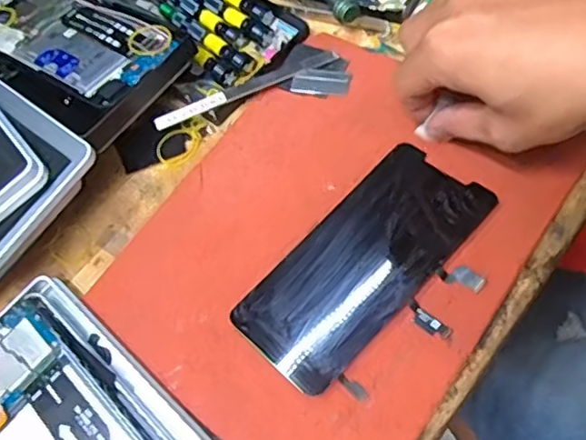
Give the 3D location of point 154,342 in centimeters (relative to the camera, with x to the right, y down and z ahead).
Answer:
(-7.6, 6.7, 33.8)

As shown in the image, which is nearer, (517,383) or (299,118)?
(299,118)

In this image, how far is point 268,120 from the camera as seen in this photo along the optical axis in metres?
0.399

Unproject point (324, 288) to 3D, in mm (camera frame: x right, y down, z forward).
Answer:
(17, 38, 336)

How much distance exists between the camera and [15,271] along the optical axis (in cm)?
38.2

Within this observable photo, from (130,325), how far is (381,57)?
0.232 meters

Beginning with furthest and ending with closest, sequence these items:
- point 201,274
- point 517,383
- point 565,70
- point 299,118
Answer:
point 517,383, point 299,118, point 201,274, point 565,70

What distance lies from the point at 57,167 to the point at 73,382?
0.397 ft

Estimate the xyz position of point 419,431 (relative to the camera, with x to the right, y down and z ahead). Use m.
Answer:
(0.061, 0.101, 0.293)

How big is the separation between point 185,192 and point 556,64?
223 mm

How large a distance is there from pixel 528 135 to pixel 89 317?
25.4cm

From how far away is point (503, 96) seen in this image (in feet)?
0.921

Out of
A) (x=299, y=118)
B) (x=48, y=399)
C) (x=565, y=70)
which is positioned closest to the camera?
(x=565, y=70)

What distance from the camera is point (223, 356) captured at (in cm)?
32.7

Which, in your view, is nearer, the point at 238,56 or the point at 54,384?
the point at 54,384

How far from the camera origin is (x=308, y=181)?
0.371m

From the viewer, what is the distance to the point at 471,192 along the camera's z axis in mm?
346

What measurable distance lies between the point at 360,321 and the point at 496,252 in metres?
0.082

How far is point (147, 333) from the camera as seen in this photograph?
342 millimetres

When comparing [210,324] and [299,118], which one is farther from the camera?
[299,118]

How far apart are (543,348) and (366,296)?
0.803 feet

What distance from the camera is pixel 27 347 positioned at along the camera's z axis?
0.334 meters

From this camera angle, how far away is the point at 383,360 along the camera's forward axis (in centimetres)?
31.1
